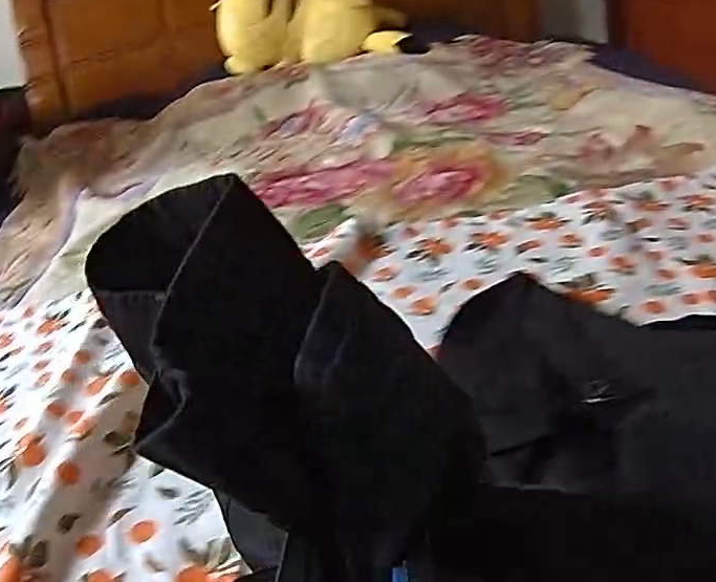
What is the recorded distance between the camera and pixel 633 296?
0.536 meters

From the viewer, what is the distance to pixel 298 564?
0.090 metres

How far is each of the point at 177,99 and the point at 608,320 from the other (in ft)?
4.128

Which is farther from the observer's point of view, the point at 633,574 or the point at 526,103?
the point at 526,103

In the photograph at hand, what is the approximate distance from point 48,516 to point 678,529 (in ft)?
1.298

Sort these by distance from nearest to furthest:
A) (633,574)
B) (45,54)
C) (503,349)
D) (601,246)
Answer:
(633,574) < (503,349) < (601,246) < (45,54)

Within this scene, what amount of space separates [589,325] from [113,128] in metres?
1.224

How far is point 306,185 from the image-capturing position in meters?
0.918

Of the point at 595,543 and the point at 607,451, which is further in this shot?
the point at 607,451

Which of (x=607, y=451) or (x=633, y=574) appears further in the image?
(x=607, y=451)

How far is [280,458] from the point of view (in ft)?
0.302

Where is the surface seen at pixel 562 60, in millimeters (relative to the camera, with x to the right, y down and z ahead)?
(450, -523, 1332)

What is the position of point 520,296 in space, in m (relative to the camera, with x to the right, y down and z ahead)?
(0.133, 0.003, 0.522)

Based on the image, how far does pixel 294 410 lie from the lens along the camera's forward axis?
9.5cm

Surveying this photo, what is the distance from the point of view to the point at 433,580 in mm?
85

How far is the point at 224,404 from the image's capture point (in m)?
0.090

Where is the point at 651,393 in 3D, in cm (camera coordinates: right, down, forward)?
(20.0, 6.6, 40.5)

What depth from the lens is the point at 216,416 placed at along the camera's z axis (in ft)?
0.293

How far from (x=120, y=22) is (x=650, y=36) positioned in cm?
130.9

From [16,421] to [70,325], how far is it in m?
0.163

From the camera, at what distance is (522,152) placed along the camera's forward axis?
88.9cm

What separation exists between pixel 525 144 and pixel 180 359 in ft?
2.985

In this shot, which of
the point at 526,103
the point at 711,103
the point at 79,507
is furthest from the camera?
the point at 526,103
